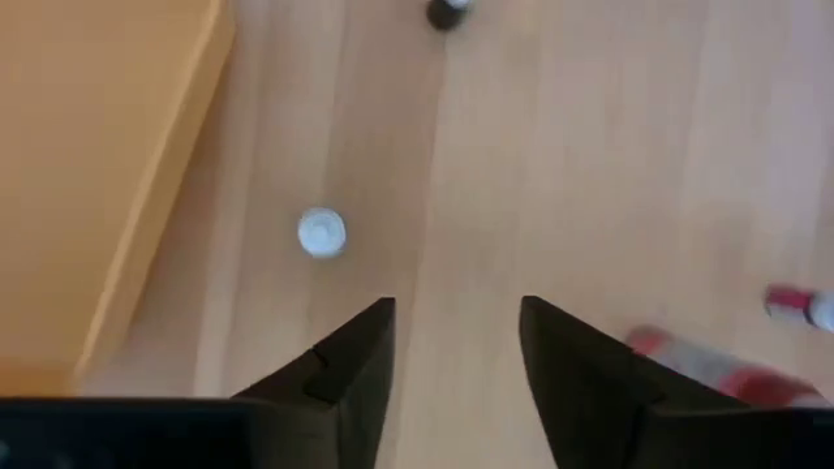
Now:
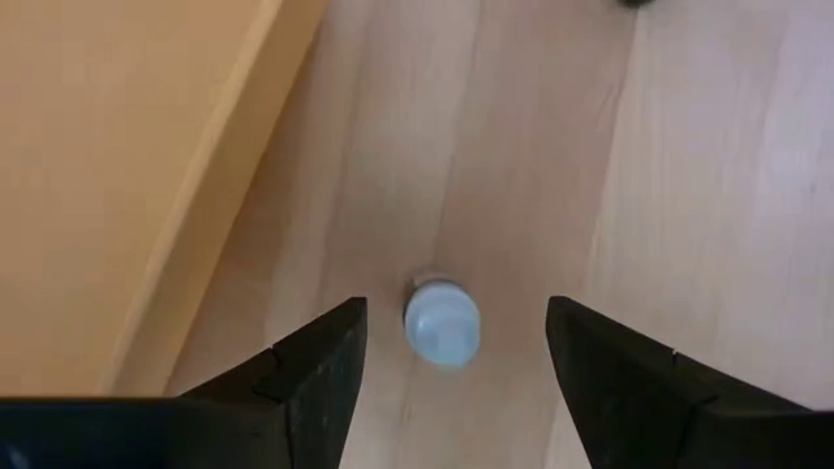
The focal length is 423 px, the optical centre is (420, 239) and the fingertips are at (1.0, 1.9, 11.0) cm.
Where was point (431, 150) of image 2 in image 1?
[315, 133]
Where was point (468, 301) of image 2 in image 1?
[340, 220]
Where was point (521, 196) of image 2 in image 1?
[378, 162]
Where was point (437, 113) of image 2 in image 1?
[317, 108]
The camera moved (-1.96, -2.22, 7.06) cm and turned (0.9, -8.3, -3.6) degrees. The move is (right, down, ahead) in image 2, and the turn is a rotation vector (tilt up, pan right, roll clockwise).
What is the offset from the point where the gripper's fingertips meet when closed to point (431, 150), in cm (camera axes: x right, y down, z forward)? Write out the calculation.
Same point in image 1: (315, 133)
Lens distortion: small
With the camera's turn undone = (315, 133) rotated by (-0.9, 8.3, 3.6) degrees = (385, 138)
Disparity in x = 385 - 431 = -46 px
Pixels from centre = 385 - 420 = -35 px
Depth = (focal length * move right - pixels from centre * move ahead) / disparity = (423 * (-1.96) - (-35) * 7.06) / (-46) = (-829.08 - (-247.1)) / (-46) = -581.98 / (-46) = 12.7 cm
Right of the camera = (x - centre x) * depth / focal length = (431 - 420) * 12.7 / 423 = 0.3 cm
Down from the camera = (y - centre y) * depth / focal length = (150 - 239) * 12.7 / 423 = -2.7 cm
From the fingertips = (right, down, depth) - fingertips = (0.3, -2.7, 12.7) - (1.0, 1.9, 11.0) = (-0.7, -4.6, 1.7) cm
If I closed now, would that point be between the fingertips? no
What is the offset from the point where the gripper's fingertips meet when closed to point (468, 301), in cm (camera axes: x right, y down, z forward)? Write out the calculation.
Same point in image 1: (340, 220)
Lens distortion: small
With the camera's turn undone = (340, 220) rotated by (-0.9, 8.3, 3.6) degrees = (403, 224)
Disparity in y = 224 - 301 = -77 px
Pixels from centre = 224 - 239 = -15 px
Depth = (focal length * move down - pixels from centre * move ahead) / disparity = (423 * (-2.22) - (-15) * 7.06) / (-77) = (-939.06 - (-105.9)) / (-77) = -833.16 / (-77) = 10.8 cm
Right of the camera = (x - centre x) * depth / focal length = (468 - 420) * 10.8 / 423 = 1.2 cm
Down from the camera = (y - centre y) * depth / focal length = (301 - 239) * 10.8 / 423 = 1.6 cm
From the fingertips = (right, down, depth) - fingertips = (1.2, 1.6, 10.8) - (1.0, 1.9, 11.0) = (0.2, -0.3, -0.2) cm
If I closed now, would that point be between the fingertips? yes
